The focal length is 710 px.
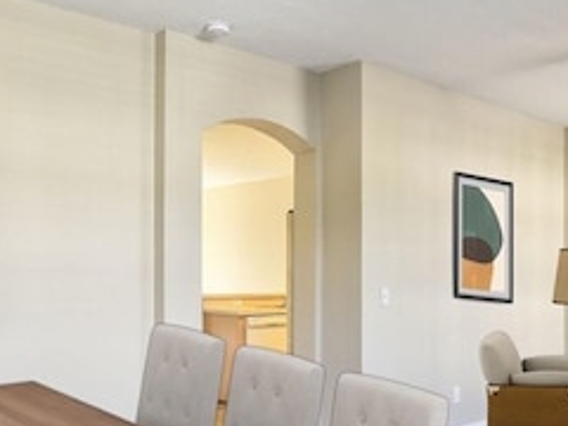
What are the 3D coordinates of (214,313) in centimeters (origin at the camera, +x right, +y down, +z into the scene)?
(-71, 105, 721)

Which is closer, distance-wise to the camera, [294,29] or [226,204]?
[294,29]

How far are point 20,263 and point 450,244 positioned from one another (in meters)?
3.15

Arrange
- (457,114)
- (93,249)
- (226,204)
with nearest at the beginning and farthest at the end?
(93,249), (457,114), (226,204)

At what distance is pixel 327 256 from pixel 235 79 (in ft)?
4.42

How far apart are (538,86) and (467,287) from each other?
1.59 metres

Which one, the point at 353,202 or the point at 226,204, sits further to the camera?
the point at 226,204

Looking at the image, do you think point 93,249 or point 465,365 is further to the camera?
point 465,365

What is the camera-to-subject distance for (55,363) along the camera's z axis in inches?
145

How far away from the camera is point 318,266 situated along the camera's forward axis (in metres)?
4.94

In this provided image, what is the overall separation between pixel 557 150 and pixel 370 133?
9.03 feet

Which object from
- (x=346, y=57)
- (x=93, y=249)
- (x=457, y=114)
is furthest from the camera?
(x=457, y=114)

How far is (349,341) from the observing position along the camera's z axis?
15.4ft

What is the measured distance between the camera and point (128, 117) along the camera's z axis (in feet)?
13.5

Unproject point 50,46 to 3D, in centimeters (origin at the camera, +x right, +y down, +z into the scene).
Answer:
(-122, -86, 383)

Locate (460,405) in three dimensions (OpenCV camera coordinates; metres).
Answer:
(1.36, 1.49, 5.30)

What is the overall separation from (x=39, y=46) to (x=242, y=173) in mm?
5211

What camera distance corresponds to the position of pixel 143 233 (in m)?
4.11

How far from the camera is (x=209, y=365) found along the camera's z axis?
7.86 ft

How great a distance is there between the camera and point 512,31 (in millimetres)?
4150

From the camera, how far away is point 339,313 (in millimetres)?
4779

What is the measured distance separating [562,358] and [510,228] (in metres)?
1.25

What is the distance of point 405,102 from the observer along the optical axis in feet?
16.7
